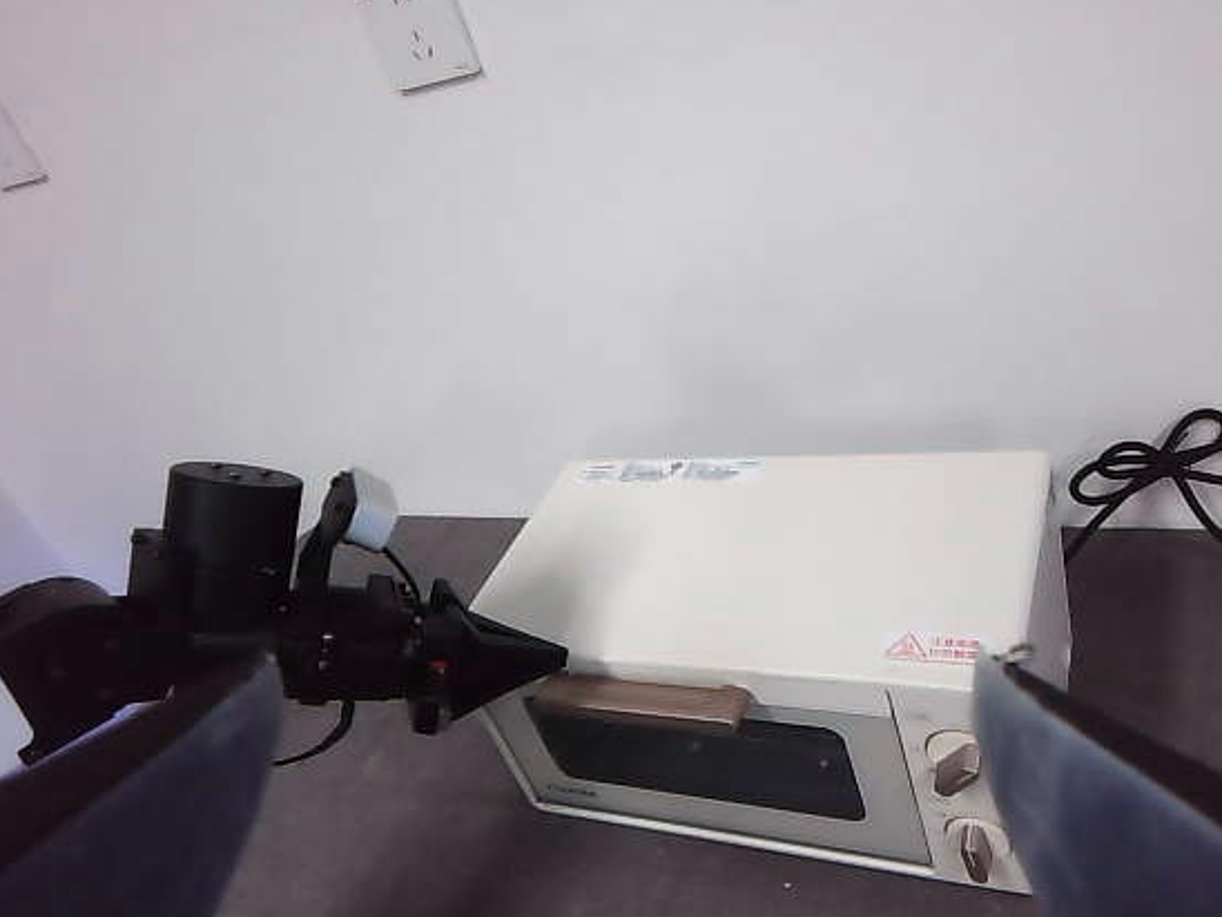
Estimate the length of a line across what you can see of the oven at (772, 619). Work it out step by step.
Actual size ≈ 26.7 cm
Edge pixels: (734, 843), (800, 458)
Size in the image = √((800 − 734)² + (843 − 458)²) = 391 px
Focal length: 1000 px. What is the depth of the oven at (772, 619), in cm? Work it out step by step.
Depth = focal length × actual size ÷ size in the image = 1000 × 26.7 ÷ 391 = 68.3 cm
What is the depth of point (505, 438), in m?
1.07
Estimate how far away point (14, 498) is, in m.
1.54
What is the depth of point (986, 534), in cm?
59.1
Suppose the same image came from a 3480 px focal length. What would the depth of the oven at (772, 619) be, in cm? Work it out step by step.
Depth = focal length × actual size ÷ size in the image = 3480 × 26.7 ÷ 391 = 237.6 cm
